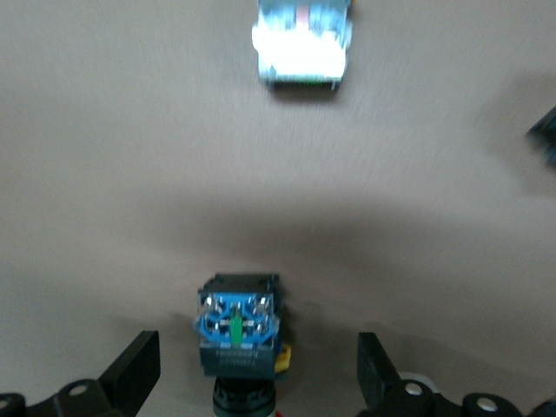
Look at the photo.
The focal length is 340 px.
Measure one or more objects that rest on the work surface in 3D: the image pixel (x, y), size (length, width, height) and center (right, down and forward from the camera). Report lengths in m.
black plastic part: [255, 283], [0.035, 0.010, 0.019], [-0.016, 0.035, 0.156] m

